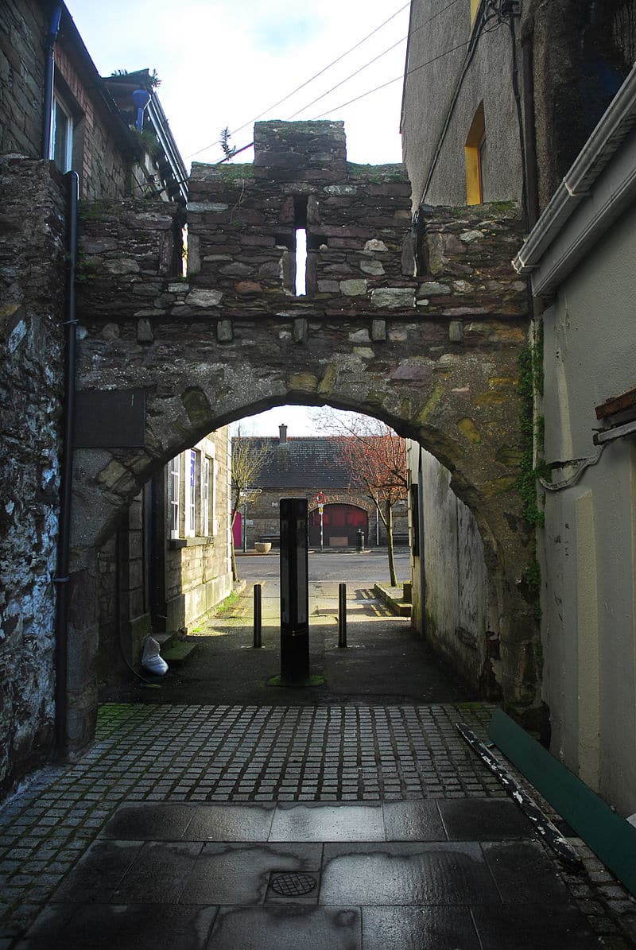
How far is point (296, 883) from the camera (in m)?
3.037
